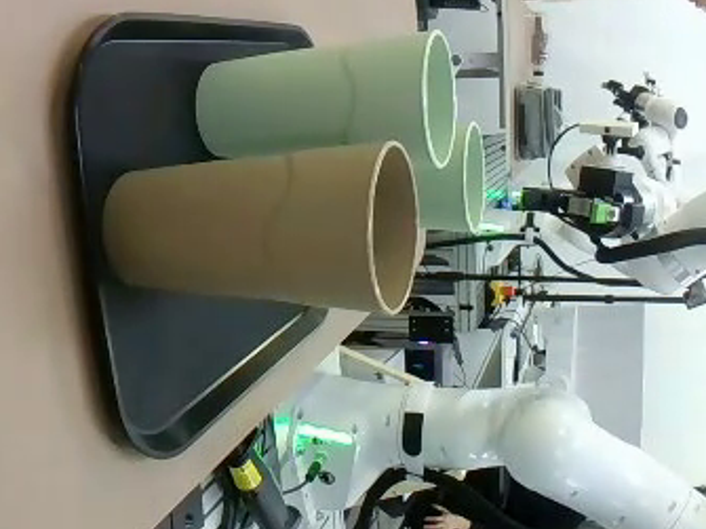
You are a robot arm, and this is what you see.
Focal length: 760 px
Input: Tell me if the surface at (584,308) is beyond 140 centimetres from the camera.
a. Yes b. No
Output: a. Yes
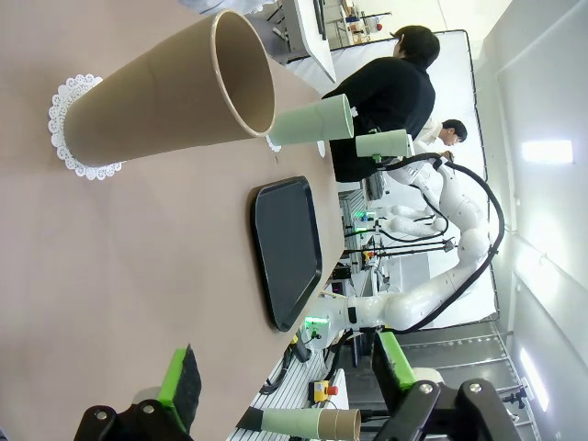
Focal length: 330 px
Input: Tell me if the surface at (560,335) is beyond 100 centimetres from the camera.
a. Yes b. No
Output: a. Yes
